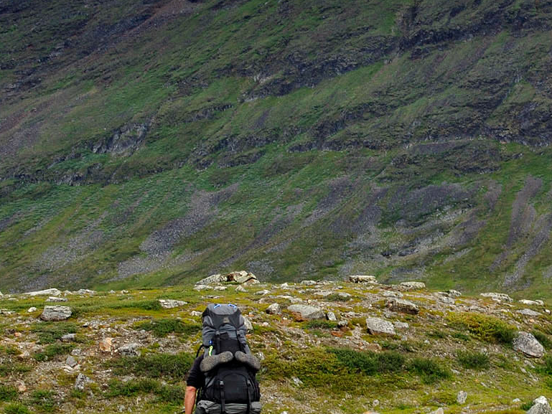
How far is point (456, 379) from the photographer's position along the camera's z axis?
129 ft

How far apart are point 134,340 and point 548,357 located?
18749 mm

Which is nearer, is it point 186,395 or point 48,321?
point 186,395

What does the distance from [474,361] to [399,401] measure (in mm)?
6158

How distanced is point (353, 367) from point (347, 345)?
2.01 meters

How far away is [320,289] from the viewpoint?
5115 centimetres

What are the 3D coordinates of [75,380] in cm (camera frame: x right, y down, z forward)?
(-759, 669, 3685)

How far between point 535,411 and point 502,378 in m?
8.44

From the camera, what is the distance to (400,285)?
188 feet

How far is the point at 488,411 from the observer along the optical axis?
107ft

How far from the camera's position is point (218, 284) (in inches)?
2343

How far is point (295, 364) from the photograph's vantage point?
3792cm

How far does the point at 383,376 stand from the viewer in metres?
38.6

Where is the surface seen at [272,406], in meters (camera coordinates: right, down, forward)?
(-0.10, 7.36, 34.54)

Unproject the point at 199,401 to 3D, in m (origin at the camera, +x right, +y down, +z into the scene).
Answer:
(-1.05, 2.72, 13.22)

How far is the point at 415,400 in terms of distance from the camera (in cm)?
3669

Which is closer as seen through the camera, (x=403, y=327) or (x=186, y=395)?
(x=186, y=395)

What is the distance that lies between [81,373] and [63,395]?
169 cm

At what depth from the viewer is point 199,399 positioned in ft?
43.7

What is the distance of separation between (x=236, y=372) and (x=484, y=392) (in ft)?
88.7
